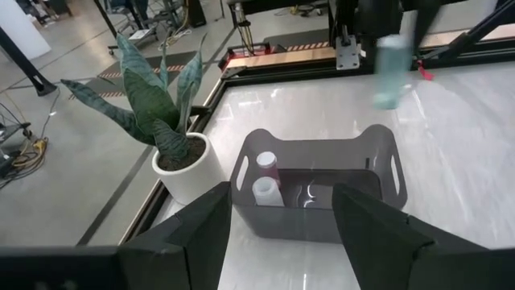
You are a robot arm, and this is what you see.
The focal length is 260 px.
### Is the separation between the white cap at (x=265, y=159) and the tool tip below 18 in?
Yes

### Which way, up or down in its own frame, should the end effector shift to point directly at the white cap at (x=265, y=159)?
Down

